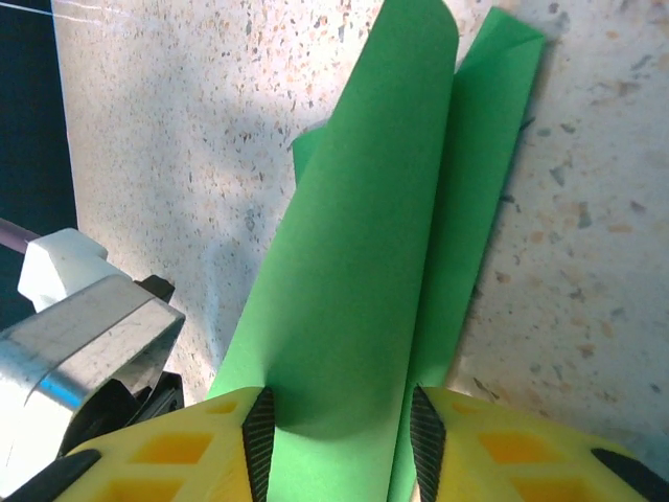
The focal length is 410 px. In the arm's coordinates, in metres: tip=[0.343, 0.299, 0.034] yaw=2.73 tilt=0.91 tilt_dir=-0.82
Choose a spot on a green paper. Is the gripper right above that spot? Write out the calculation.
Green paper: pixel (493, 78)
Where the gripper would land: (342, 407)
Error right in the picture ≈ 0.023 m
Error up in the picture ≈ 0.070 m
Picture right, in the arm's axes = (cos(yaw), sin(yaw)) = (cos(2.73), sin(2.73)) = (-0.916, 0.400)
Picture up, in the arm's axes = (-sin(yaw), cos(yaw)) = (-0.400, -0.916)
Move = error right * picture right + error up * picture up = 0.023 * (-0.916, 0.400) + 0.070 * (-0.400, -0.916) = (-0.049, -0.055) m
Target = tip + move = (0.343, 0.299) + (-0.049, -0.055) = (0.294, 0.244) m
Distance to move = sqrt((-0.049)^2 + (-0.055)^2) = 0.074 m
Lined up (within 0.02 m)? 0.074 >= 0.02, so no
